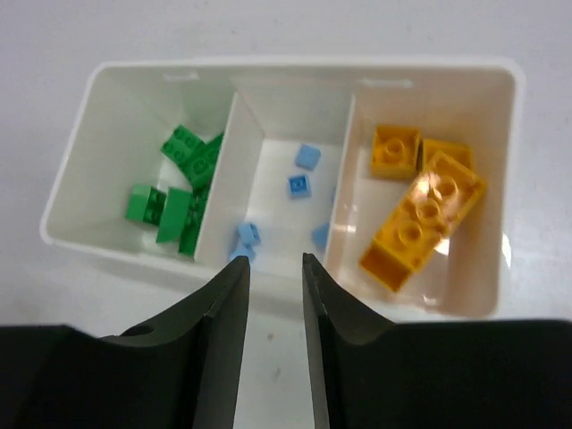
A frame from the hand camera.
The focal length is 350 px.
- Which is nearer the gripper, the green lego near x=146, y=205 or the small light blue lego near x=308, y=155?
A. the small light blue lego
B. the green lego
- A
